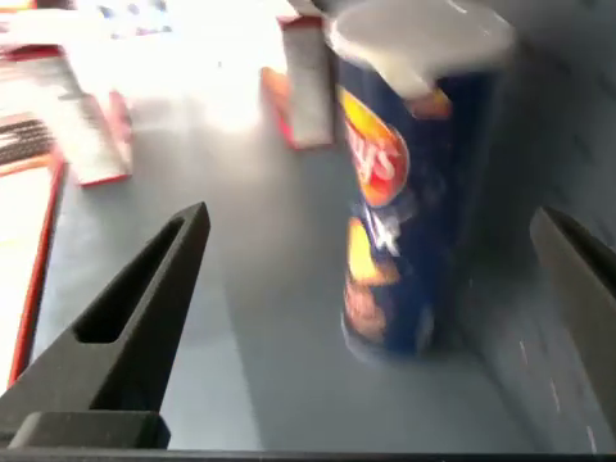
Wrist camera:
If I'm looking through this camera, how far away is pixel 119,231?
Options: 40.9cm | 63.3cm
40.9cm
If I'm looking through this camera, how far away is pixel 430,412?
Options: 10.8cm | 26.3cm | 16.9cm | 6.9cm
26.3cm
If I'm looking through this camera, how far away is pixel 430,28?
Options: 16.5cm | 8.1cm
16.5cm
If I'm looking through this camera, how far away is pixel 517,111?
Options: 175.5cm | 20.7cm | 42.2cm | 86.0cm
20.7cm
